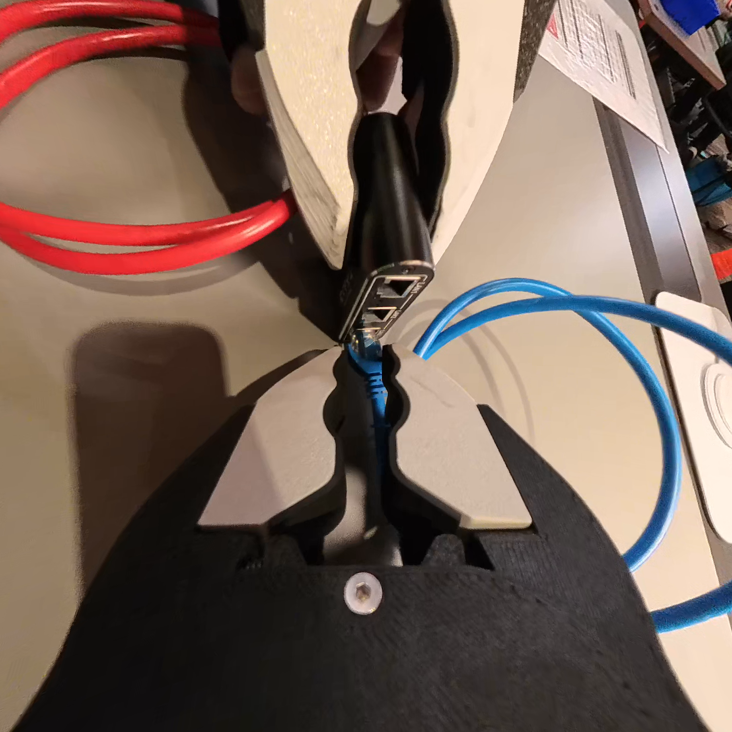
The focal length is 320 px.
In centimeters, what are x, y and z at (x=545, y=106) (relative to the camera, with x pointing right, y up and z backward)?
(17.1, 24.8, -30.7)

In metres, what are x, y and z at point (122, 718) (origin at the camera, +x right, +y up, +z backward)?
(-0.029, -0.042, -0.038)

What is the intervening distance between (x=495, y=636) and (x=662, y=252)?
45.4 cm

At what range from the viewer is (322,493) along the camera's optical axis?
69 millimetres

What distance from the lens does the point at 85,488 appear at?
10.6 cm

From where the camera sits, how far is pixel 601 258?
0.285m

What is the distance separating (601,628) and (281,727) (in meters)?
0.048

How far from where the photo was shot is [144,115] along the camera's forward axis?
145mm

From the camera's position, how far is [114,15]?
0.146m

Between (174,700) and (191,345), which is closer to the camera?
(174,700)

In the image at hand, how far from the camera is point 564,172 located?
0.961ft

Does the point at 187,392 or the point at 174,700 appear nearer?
the point at 174,700

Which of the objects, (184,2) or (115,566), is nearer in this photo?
(115,566)

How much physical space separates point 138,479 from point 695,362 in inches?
17.61

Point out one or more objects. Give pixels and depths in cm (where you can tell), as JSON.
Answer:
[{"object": "switch", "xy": [384, 221], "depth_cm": 9.3}, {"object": "blue cord", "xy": [376, 399]}, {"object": "printed sheet", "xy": [600, 51], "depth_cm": 39.9}]

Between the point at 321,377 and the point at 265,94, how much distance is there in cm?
7.9

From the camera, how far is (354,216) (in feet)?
0.321

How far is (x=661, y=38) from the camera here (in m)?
1.585
